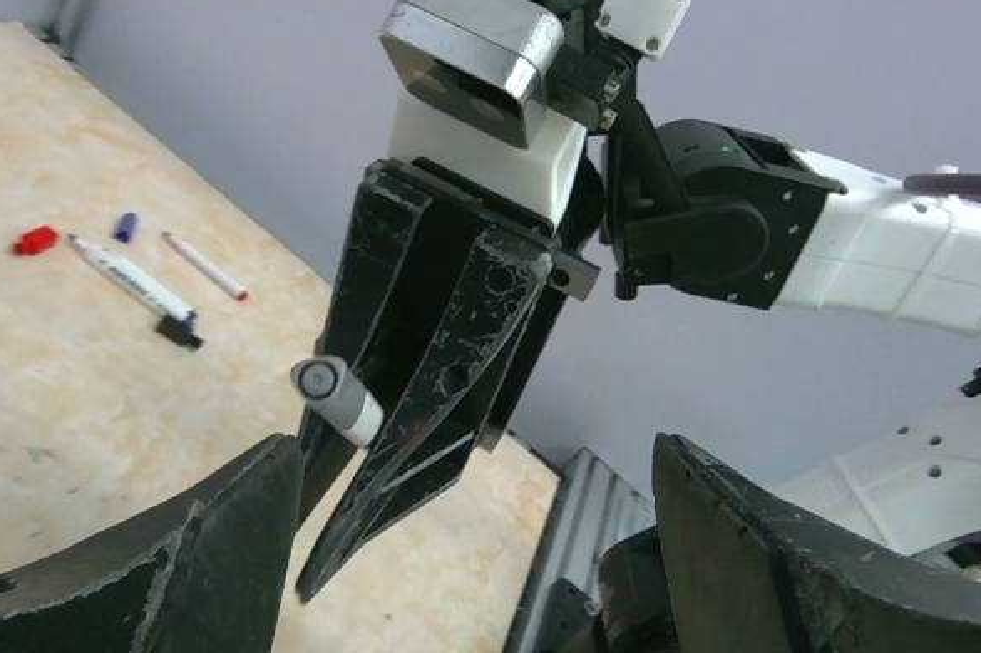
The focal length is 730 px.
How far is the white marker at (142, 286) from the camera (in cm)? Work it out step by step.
Physical size ~ 10.9 cm
Edges: (73, 235), (189, 322)
Size in pixels = sqrt((189 - 73)**2 + (322 - 235)**2) = 145 px
Depth = focal length * physical size / size in pixels = 730 * 10.9 / 145 = 54.9 cm
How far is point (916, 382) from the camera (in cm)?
68.0
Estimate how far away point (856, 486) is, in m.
0.402
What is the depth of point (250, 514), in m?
0.116
